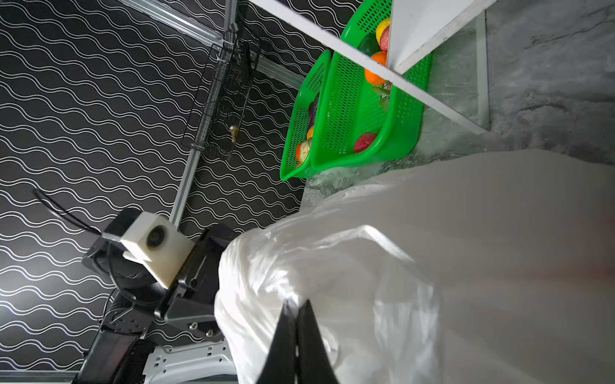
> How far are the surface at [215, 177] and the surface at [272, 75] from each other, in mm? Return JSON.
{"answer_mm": 426}
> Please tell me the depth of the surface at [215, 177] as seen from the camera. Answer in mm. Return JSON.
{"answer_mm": 737}
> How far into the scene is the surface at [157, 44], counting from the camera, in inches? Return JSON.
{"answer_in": 27.5}
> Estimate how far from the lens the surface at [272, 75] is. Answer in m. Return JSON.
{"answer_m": 0.829}
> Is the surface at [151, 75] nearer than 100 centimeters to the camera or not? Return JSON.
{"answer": true}
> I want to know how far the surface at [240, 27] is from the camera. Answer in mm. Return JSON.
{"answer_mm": 645}
